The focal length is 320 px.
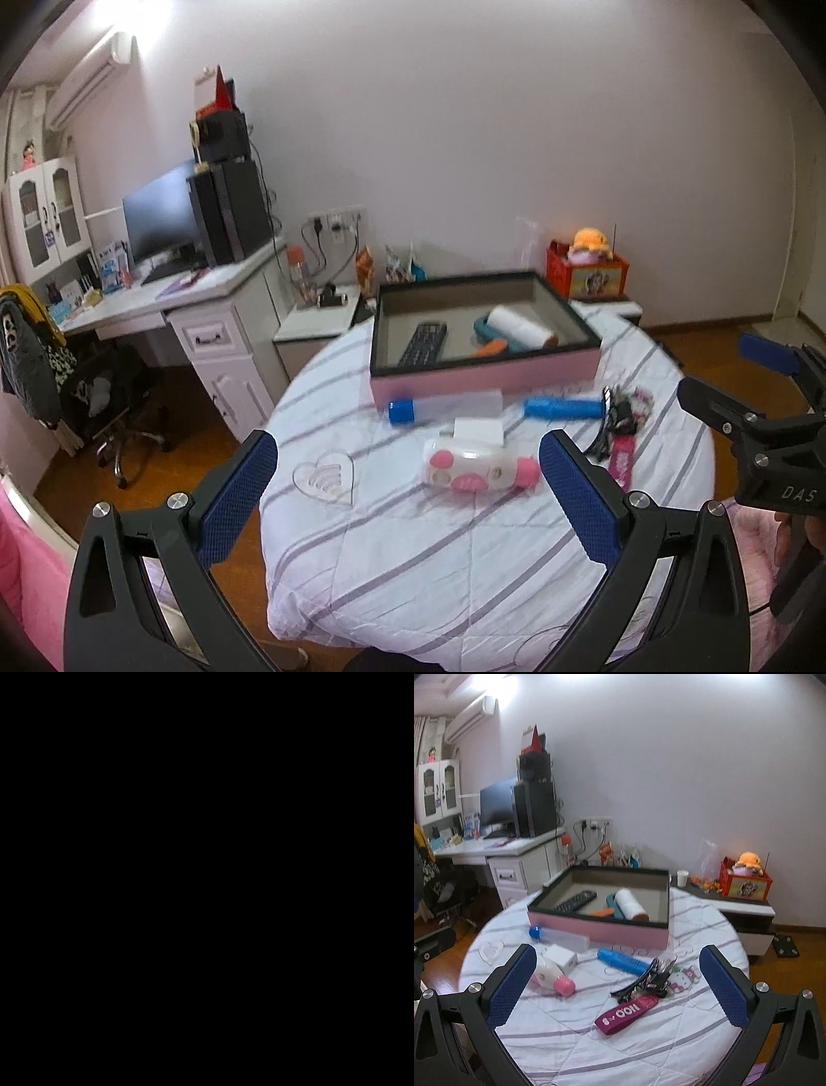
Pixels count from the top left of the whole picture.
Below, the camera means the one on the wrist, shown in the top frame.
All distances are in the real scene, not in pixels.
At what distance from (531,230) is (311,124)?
0.975 metres

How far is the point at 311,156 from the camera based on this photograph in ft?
3.594

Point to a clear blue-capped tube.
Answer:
(445,405)

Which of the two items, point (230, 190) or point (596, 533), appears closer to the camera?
point (596, 533)

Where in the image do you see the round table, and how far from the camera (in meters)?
[464, 579], 0.189 meters

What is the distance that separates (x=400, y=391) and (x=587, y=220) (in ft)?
4.191

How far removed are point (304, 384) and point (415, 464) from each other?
8.01 inches

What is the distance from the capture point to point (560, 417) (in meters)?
0.312

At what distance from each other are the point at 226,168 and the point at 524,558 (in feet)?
3.970

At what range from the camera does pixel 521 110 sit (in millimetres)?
951

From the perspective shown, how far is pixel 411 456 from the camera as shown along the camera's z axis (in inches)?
11.87

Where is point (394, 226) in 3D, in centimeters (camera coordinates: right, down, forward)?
(-3.8, -46.3, 125.0)

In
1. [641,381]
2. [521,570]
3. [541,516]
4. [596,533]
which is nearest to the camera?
[596,533]

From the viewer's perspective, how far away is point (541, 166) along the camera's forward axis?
1067mm

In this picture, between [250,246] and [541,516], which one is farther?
[250,246]

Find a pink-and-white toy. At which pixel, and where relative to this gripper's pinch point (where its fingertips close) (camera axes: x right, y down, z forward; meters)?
(478, 469), offset (0.060, 0.070, 0.111)

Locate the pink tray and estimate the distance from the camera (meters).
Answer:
(486, 381), 0.349 meters

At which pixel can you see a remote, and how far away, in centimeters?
[422, 343], 43.7 centimeters

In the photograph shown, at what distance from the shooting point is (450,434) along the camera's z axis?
32.0cm

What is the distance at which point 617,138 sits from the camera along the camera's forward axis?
941mm

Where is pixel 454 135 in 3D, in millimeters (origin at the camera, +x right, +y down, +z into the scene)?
(196, -790, 1037)

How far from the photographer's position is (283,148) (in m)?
1.068
